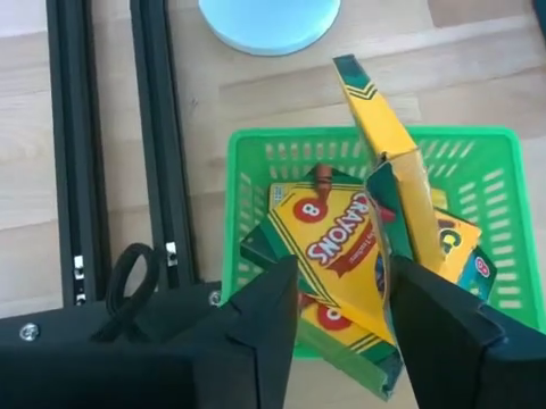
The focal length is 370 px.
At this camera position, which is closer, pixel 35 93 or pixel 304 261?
pixel 304 261

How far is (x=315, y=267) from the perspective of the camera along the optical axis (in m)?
0.18

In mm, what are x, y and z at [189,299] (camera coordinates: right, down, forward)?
(-50, 58, 229)

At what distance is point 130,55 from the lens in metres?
0.28

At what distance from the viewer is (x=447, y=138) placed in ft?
0.64

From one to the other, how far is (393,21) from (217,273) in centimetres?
22.1

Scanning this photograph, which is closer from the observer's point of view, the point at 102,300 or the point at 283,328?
the point at 283,328

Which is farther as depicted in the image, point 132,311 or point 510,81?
point 510,81

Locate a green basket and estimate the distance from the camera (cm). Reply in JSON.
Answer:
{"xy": [505, 216], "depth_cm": 18.8}

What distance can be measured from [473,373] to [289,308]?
0.04m

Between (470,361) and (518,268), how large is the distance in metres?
0.15

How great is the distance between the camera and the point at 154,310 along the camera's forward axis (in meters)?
0.23

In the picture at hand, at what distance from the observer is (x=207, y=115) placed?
0.26m

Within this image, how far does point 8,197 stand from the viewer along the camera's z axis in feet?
0.85

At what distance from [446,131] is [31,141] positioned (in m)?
0.27

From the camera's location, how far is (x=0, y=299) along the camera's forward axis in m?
0.25

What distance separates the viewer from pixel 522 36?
0.26 meters

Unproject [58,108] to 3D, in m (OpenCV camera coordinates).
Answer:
(-0.142, -0.064, 0.259)
